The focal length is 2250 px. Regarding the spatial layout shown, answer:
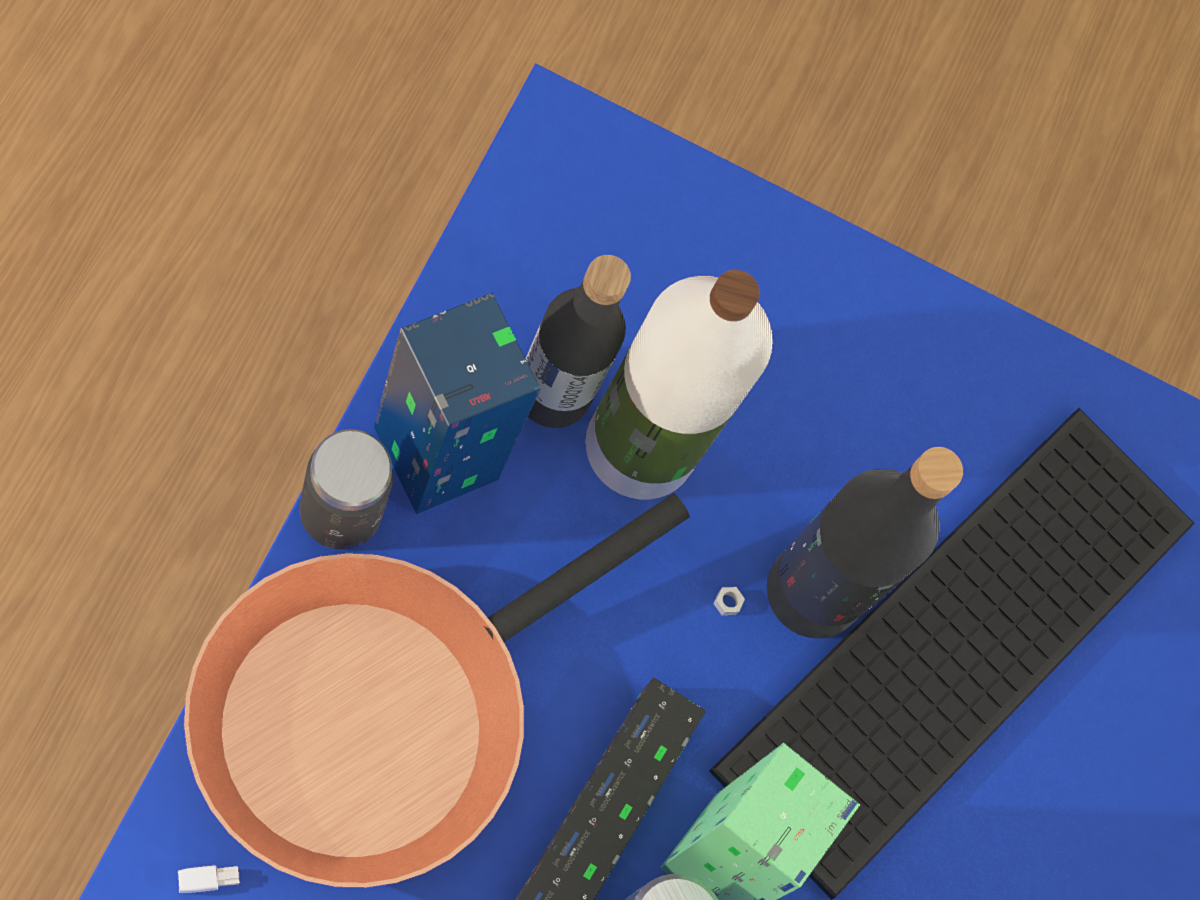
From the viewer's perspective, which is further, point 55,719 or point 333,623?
point 55,719

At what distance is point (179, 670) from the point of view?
7.620 feet

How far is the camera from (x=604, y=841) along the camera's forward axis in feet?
5.257

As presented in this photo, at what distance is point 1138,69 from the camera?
9.121ft

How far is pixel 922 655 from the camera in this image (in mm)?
1714

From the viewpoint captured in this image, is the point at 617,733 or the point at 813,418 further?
the point at 813,418

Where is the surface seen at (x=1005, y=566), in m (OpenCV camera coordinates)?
(0.316, 0.091, 1.750)

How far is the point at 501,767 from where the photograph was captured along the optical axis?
63.36 inches

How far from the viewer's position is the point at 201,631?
7.676ft

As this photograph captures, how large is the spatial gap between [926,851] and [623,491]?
1.160 ft

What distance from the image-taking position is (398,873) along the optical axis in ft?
5.135

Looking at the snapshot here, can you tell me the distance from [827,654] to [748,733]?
91mm

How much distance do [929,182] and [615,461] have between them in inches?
43.75

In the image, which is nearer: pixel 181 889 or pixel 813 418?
pixel 181 889

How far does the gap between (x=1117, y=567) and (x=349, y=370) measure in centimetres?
99.0

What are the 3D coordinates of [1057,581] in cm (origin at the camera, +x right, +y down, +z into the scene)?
(35.8, 10.3, 175.7)

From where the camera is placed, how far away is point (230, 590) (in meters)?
2.359
